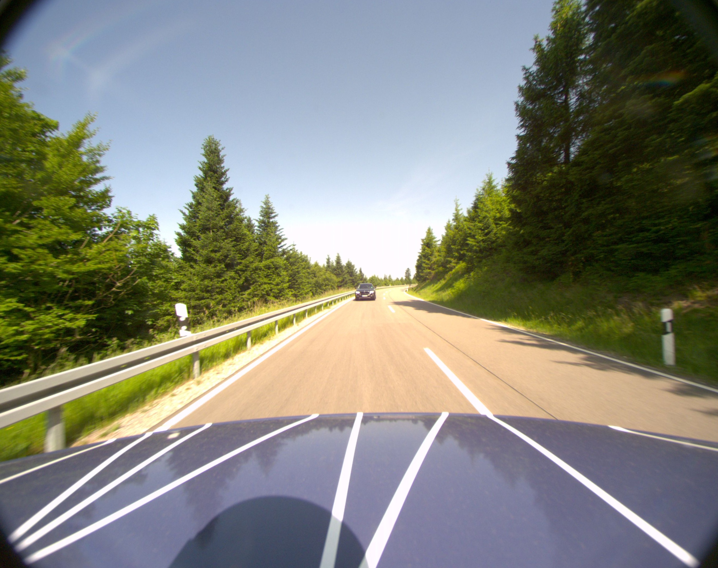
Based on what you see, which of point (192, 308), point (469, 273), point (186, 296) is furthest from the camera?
point (469, 273)

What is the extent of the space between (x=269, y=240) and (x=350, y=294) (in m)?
13.4

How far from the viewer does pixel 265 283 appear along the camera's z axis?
75.3ft

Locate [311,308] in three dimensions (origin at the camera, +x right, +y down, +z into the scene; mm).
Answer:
(-2520, 1116, 12919)

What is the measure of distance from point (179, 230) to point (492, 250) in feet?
85.7

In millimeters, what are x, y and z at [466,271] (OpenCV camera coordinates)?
(11503, -1680, 27206)

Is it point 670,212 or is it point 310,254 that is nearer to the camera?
point 670,212

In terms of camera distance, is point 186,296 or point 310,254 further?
point 310,254

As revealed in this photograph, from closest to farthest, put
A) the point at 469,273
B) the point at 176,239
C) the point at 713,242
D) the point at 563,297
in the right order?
the point at 713,242 → the point at 563,297 → the point at 176,239 → the point at 469,273

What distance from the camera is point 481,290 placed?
59.5ft

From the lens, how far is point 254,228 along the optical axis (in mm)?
27999

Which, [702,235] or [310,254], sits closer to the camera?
[702,235]

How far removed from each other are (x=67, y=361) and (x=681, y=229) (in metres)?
18.7

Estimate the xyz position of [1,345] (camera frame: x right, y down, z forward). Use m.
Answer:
(-7.32, 1.19, 5.14)

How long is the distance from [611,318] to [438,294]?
815 inches

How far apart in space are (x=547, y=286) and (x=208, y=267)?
2007 cm

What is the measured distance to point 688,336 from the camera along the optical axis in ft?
19.4

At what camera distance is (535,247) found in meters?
12.8

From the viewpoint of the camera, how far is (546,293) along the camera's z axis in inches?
466

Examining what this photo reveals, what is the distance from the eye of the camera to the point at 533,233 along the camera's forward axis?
12.6 metres

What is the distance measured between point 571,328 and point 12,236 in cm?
1555

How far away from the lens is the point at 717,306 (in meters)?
6.23

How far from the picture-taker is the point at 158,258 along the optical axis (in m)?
11.2
